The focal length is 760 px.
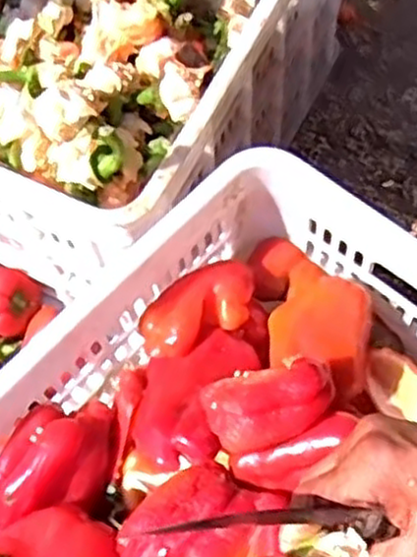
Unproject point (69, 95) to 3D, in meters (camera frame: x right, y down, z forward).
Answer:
(-0.108, -0.141, 0.603)

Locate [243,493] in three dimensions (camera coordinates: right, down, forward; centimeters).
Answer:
(2.4, 14.7, 51.6)

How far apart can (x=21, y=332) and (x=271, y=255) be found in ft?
1.038

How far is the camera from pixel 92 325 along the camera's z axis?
0.589 meters

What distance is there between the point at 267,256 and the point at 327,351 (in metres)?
0.138

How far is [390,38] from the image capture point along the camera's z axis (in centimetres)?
102.7

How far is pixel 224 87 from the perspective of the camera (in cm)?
64.3

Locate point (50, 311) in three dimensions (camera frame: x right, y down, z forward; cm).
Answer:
(-17.2, 3.7, 84.0)

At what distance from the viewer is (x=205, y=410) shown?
54.9cm

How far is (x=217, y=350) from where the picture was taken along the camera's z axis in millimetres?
604

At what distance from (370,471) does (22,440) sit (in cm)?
31.3

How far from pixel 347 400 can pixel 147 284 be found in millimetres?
181

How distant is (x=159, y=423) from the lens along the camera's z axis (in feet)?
1.825

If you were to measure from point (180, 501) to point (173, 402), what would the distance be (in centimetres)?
8.4

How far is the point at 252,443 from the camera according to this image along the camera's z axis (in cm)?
50.1

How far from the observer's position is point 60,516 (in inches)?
20.72

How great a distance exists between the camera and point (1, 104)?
62.9cm
